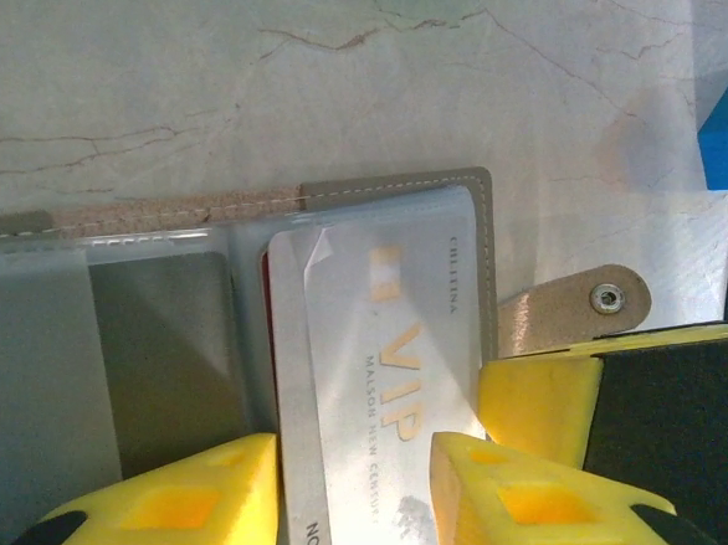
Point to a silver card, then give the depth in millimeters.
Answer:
(378, 349), 103 millimeters

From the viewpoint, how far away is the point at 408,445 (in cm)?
11.1

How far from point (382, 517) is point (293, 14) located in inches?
4.25

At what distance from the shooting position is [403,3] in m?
0.113

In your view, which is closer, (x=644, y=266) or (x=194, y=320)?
(x=194, y=320)

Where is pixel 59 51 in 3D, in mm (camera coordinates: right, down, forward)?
(-46, -34, 72)

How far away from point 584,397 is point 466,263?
0.130 feet

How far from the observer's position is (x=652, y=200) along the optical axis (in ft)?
0.663

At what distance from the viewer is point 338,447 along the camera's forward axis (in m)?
0.098

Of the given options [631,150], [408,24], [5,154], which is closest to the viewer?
[5,154]

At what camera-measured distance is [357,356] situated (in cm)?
9.9

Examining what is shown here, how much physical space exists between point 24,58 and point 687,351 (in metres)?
0.122

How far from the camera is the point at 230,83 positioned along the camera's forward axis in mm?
89

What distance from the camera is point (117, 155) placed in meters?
0.079

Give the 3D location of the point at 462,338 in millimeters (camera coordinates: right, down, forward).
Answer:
(24, 16, 121)

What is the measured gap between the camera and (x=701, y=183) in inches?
9.16

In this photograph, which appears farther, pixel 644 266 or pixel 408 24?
pixel 644 266

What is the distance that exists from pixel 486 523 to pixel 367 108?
85 mm
